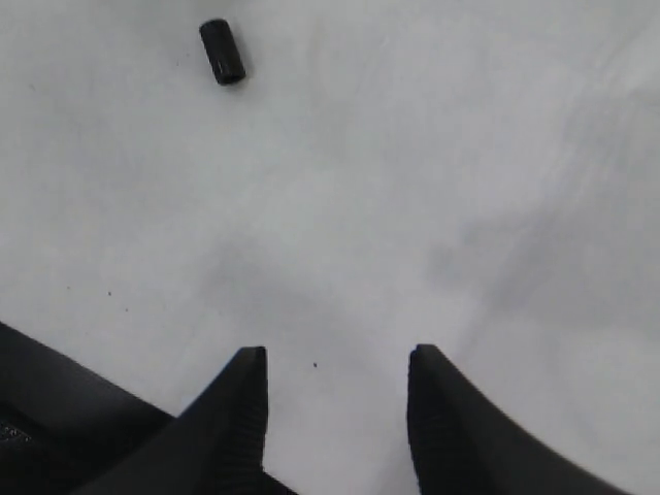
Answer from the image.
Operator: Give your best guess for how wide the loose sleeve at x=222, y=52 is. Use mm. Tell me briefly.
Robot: The width of the loose sleeve at x=222, y=52 is 18 mm.
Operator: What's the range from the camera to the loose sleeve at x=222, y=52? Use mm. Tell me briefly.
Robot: Along the camera's viewing axis, the loose sleeve at x=222, y=52 is 289 mm out.
